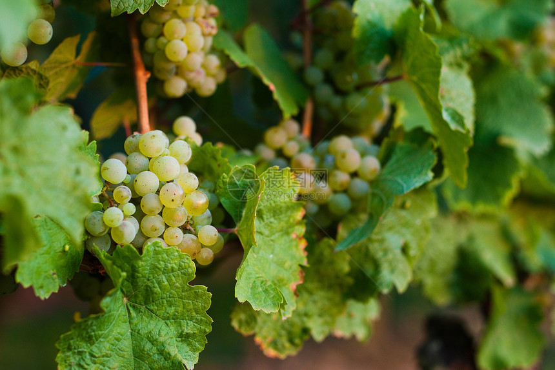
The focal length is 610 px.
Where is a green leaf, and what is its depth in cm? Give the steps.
Pixel: (430, 91)
Edge pixels: (404, 13), (464, 184)
Span in the image = √((464 - 404)² + (184 - 13)²) = 181 px
True span ≈ 11.9 cm
Depth = focal length · true span / span in the image = 610 · 11.9 / 181 = 40.1 cm
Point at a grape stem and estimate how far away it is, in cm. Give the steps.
Pixel: (139, 77)
Edge pixels: (131, 14), (145, 132)
Span in the image = √((145 - 131)² + (132 - 14)²) = 119 px
True span ≈ 7.6 cm
Depth = focal length · true span / span in the image = 610 · 7.6 / 119 = 39.0 cm
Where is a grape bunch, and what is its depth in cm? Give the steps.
Pixel: (154, 199)
Edge pixels: (124, 143), (201, 264)
Span in the image = √((201 - 124)² + (264 - 143)²) = 143 px
True span ≈ 7.8 cm
Depth = focal length · true span / span in the image = 610 · 7.8 / 143 = 33.3 cm
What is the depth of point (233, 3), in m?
0.466
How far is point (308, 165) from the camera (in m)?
0.426
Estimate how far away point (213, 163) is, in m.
0.366
